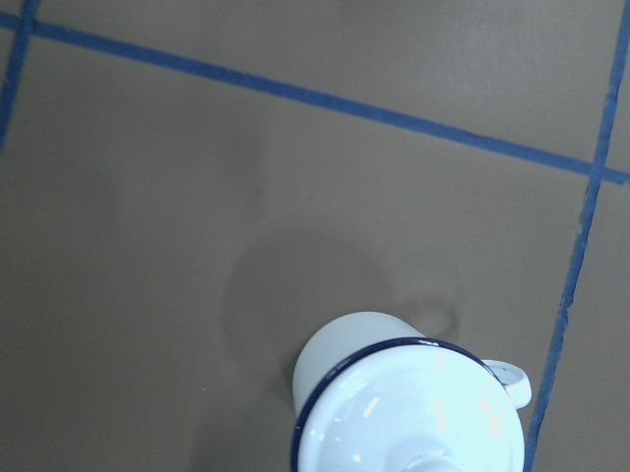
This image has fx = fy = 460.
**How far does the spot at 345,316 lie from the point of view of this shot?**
310 millimetres.

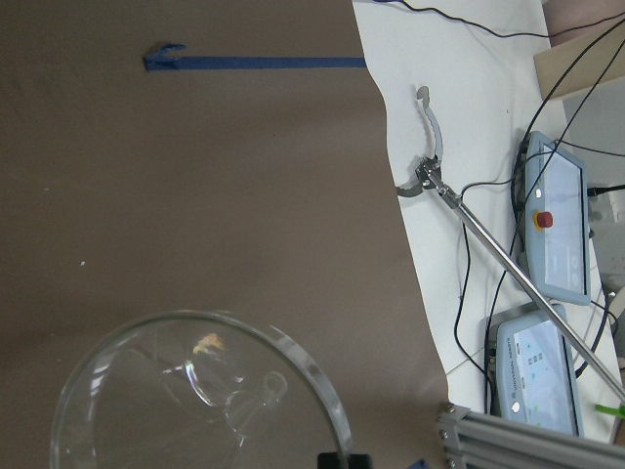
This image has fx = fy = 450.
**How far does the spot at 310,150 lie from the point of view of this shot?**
399 millimetres.

